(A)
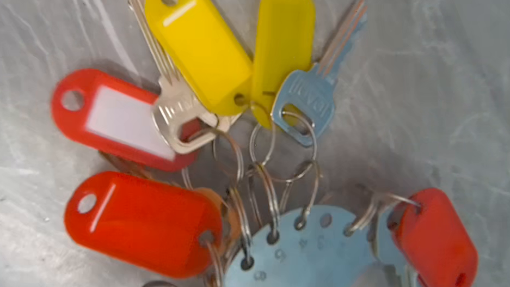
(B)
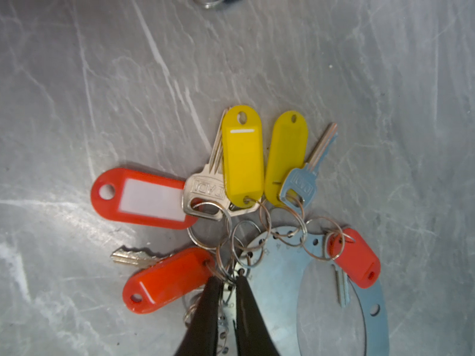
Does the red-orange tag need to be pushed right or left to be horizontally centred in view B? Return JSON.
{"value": "right"}

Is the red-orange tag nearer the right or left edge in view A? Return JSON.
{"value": "left"}

